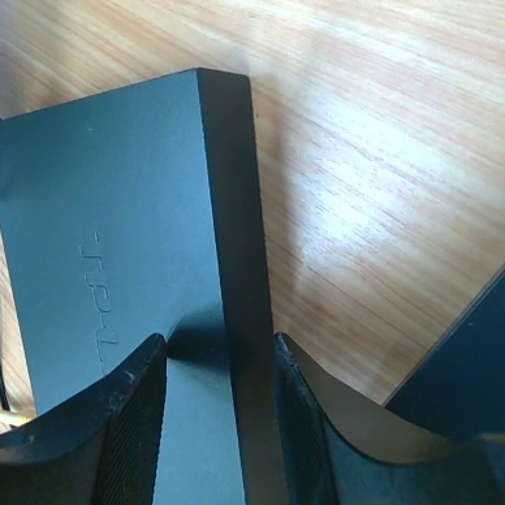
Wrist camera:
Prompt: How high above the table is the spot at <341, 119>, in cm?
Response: 0.0 cm

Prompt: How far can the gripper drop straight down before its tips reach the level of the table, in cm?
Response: 1.8 cm

